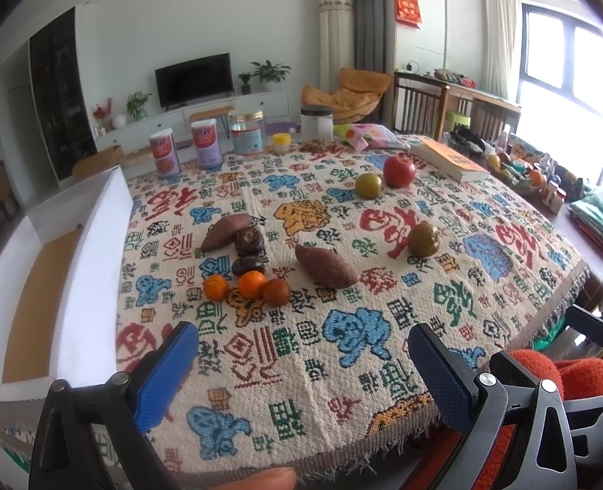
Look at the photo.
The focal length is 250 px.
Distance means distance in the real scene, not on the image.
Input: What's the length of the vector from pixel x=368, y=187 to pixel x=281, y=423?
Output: ~390 millimeters
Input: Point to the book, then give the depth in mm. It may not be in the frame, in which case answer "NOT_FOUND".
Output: x=449, y=158, 554 millimeters
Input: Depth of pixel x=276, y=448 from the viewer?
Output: Around 169 millimeters.
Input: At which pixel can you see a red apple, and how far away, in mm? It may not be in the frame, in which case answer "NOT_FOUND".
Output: x=398, y=171, 469 millimeters
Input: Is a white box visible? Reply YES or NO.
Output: YES.
